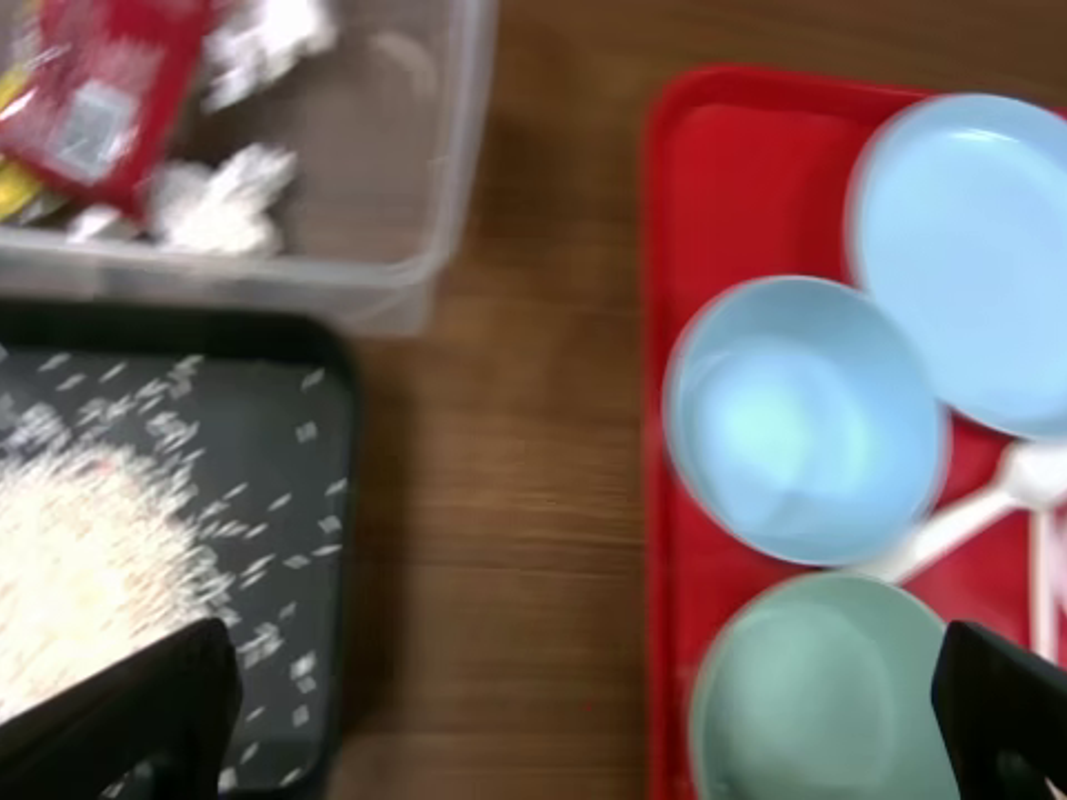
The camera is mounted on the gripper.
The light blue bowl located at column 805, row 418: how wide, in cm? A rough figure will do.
12 cm

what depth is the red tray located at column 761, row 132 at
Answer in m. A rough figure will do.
0.37 m

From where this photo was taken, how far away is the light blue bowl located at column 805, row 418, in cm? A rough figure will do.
33 cm

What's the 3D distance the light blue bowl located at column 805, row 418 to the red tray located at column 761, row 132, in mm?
150 mm

